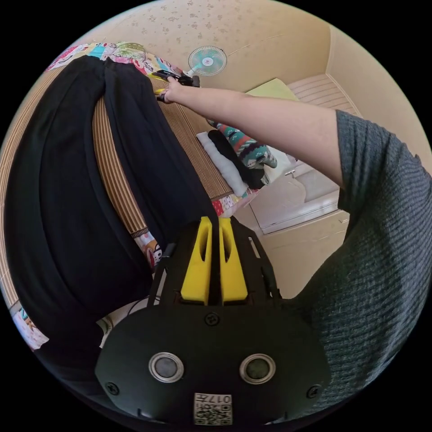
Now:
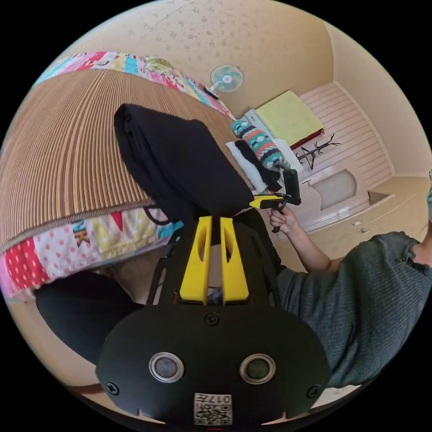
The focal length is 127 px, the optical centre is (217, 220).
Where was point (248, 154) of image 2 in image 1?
[224, 148]
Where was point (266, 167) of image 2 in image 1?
[247, 165]
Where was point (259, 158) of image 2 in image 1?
[238, 153]
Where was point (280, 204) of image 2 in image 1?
moved
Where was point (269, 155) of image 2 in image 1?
[251, 150]
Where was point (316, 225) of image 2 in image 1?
[299, 218]
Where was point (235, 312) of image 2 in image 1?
on the gripper
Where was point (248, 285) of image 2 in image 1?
on the gripper
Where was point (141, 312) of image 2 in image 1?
on the gripper
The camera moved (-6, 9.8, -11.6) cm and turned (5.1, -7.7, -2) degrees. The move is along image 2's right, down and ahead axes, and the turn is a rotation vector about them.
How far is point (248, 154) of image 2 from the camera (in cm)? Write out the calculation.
In image 1: (224, 148)
Lens distortion: too large to triangulate
Estimated depth ≈ 63.6 cm
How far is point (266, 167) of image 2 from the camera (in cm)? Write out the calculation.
In image 1: (247, 165)
Lens distortion: too large to triangulate
Estimated depth ≈ 58.6 cm
